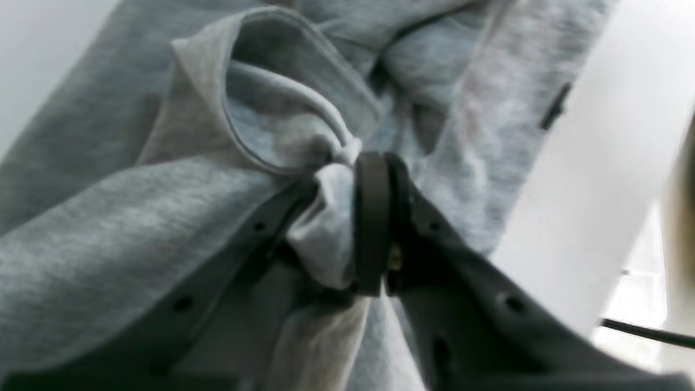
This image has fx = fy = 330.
<question>What's the distance to the surface at (566,51) from the camera position? I need it in inches.</question>
<answer>8.3 inches</answer>
<question>What's the distance from my viewpoint to the surface at (188,233)? I need it in inches.</question>
<answer>4.3 inches</answer>
<question>Need the farther of the surface at (43,331) and the surface at (556,265) from the camera.</question>
<answer>the surface at (556,265)</answer>
<question>Is the surface at (325,82) set back farther from the camera than the surface at (193,182)? (Y/N)</question>
<answer>Y</answer>
<question>Tell me the distance from the viewpoint to the surface at (601,86). I need it in inches.</question>
<answer>8.9 inches</answer>
<question>Please give distance of the surface at (325,82) from the surface at (566,51). I need it in inches.</question>
<answer>6.7 inches</answer>
